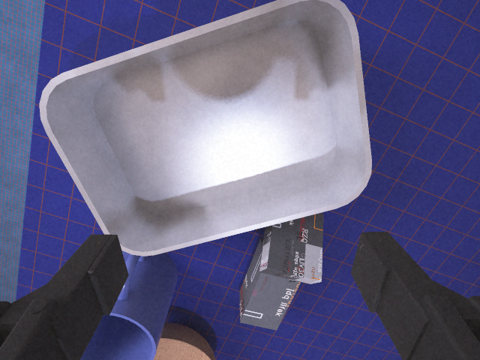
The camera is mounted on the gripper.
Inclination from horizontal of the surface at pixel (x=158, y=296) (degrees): 90
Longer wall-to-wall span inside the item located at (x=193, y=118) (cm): 22.2
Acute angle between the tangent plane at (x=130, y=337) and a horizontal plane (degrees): 90
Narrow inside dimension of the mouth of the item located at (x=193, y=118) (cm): 14.9
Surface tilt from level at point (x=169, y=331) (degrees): 77
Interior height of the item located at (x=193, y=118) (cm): 6.6
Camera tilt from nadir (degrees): 22
